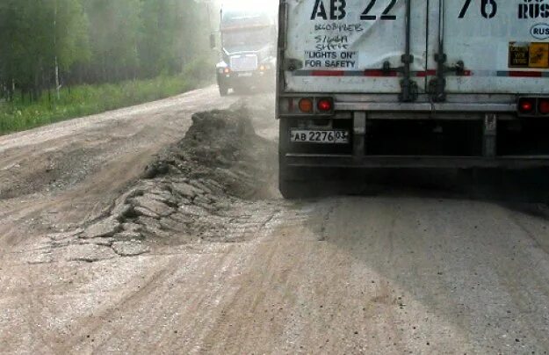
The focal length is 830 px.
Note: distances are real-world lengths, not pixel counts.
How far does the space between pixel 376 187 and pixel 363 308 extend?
195 inches

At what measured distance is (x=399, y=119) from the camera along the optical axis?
30.6ft

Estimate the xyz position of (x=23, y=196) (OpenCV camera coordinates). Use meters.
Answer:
(-3.51, 0.26, 11.55)

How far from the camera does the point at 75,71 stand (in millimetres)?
64062

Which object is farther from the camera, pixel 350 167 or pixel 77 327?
pixel 350 167

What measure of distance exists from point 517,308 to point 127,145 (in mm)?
11518

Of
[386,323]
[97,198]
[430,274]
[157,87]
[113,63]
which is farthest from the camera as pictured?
[113,63]

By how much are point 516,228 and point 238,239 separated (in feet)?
8.92

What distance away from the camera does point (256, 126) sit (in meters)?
18.8

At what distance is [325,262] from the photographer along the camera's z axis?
6.72m

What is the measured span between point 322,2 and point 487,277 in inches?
163

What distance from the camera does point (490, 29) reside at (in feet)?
29.8

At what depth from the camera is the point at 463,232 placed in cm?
786

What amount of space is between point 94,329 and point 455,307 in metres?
2.36

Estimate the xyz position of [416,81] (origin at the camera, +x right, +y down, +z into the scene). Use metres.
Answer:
(1.58, -1.07, 9.17)

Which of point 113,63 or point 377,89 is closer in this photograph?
point 377,89

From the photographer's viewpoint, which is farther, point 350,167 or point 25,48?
point 25,48

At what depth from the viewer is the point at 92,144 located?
15641 mm

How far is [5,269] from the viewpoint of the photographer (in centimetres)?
689

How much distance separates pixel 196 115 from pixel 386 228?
7.84m

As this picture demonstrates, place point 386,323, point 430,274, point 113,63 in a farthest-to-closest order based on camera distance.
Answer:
point 113,63
point 430,274
point 386,323

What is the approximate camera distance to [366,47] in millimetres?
9211

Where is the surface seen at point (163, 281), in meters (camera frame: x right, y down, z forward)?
(-0.83, 0.78, 6.22)
